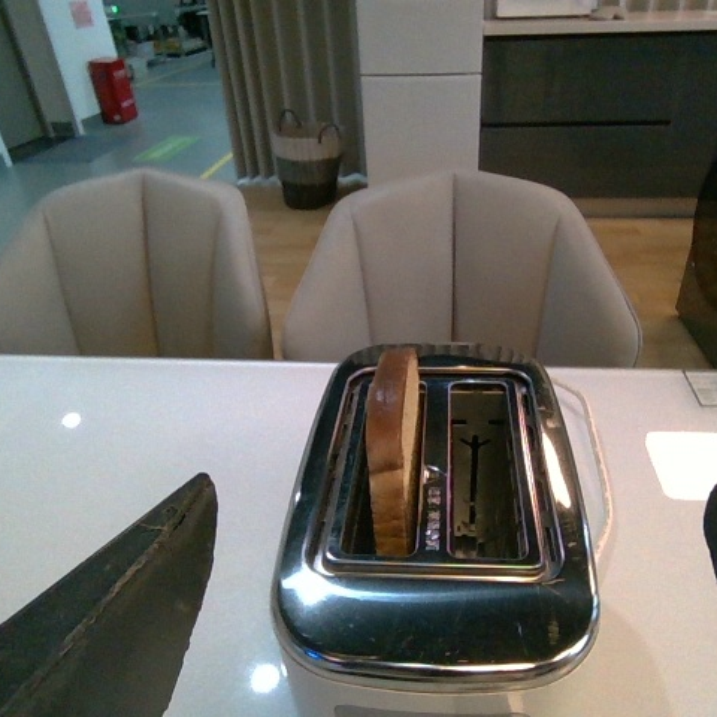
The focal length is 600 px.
Measured along the approach axis, the fingertips are short of the bread @ <395, 445> by 16 centimetres.
Right now, the toaster @ <441, 598> is 18 centimetres from the gripper tips.
Horizontally, the bread @ <395, 445> is offset from the gripper to the left.
